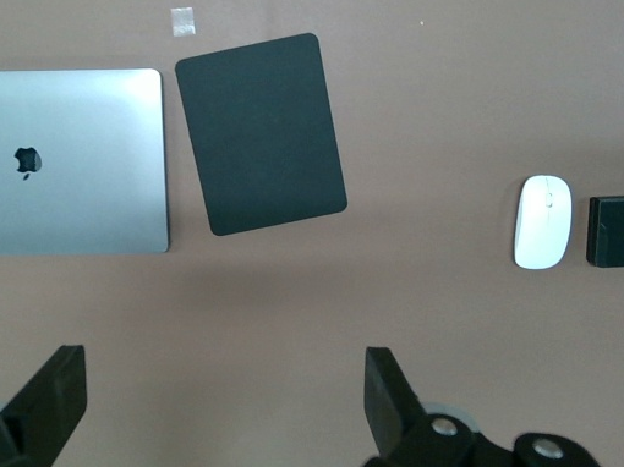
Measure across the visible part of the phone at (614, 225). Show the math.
Actual size ~ 8.5 cm
Edge pixels: (614, 197), (614, 267)
Size in pixels = 267 - 197 = 70 px
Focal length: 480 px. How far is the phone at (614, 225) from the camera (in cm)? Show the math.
Depth = focal length * actual size / size in pixels = 480 * 8.5 / 70 = 58.3 cm
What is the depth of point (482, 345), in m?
0.58
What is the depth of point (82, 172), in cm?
53.8
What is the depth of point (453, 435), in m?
0.10
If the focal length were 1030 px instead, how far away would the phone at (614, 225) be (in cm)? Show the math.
Depth = focal length * actual size / size in pixels = 1030 * 8.5 / 70 = 125.1 cm
